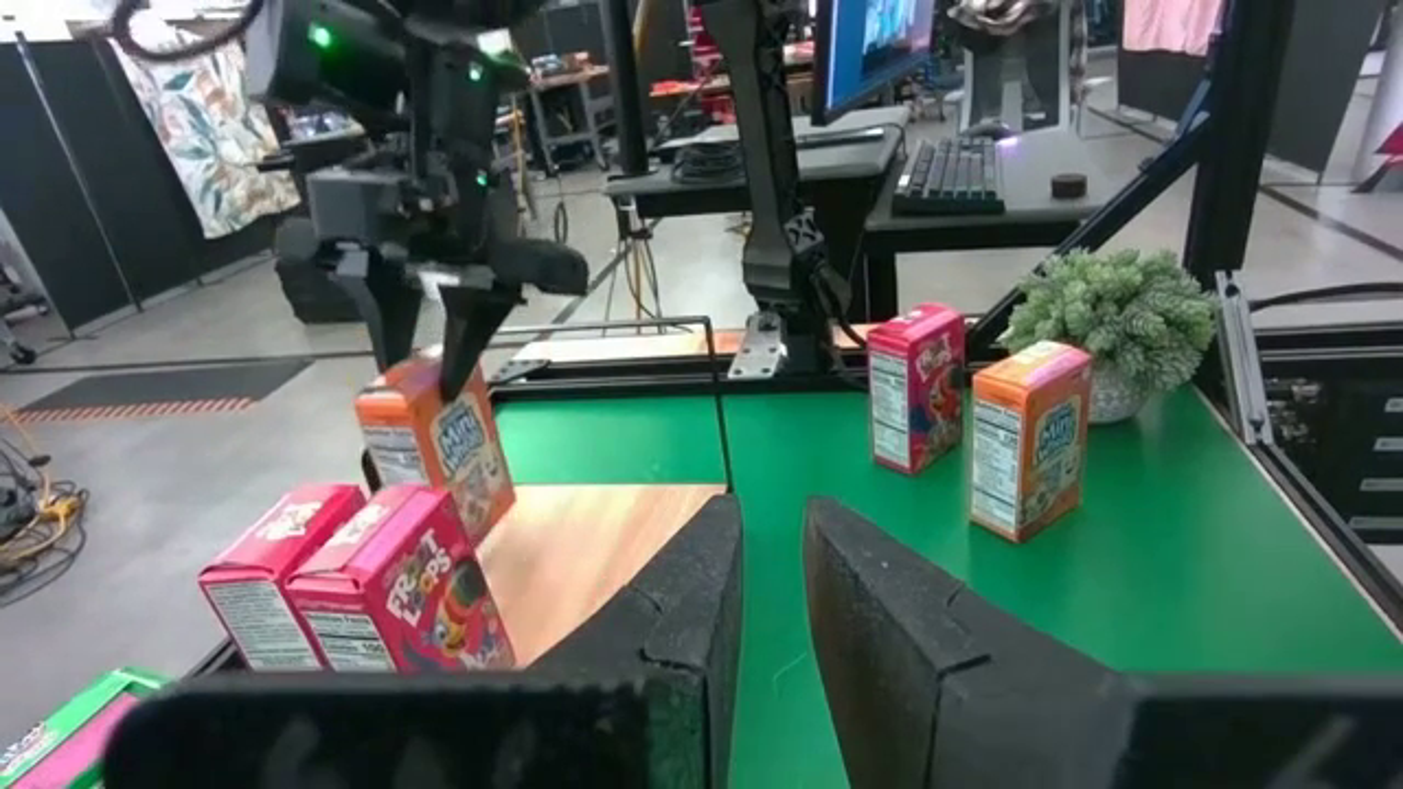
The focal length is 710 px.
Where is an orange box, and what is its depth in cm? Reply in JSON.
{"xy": [1035, 386], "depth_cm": 45.0}
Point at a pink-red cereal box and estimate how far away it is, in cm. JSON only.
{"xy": [917, 340], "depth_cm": 54.4}
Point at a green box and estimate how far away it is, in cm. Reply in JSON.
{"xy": [51, 735], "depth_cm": 23.6}
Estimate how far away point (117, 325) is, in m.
4.797
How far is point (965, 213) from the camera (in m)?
1.040
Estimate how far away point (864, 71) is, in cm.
102.5
